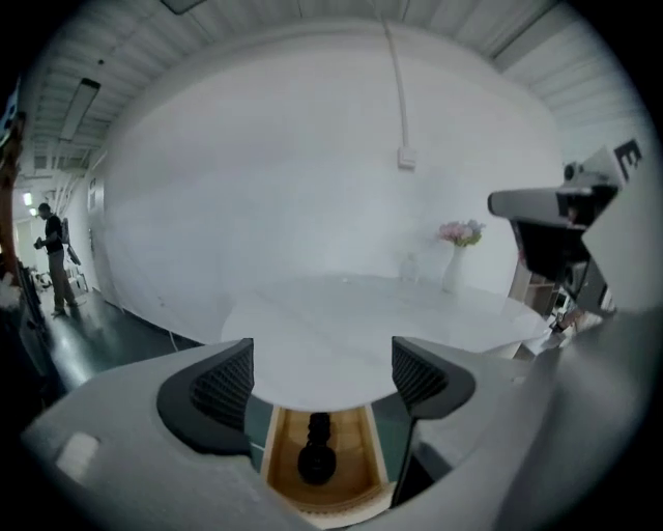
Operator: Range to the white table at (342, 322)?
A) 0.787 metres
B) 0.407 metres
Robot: B
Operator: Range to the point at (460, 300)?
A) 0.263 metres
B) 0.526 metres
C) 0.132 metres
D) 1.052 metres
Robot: B
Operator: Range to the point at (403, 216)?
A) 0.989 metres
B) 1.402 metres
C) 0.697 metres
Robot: C
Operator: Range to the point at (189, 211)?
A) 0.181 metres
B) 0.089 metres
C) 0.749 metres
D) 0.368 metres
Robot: C
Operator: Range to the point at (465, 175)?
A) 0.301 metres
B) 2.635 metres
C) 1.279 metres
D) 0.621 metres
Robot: D
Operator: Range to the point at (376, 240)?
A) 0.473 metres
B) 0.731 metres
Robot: B
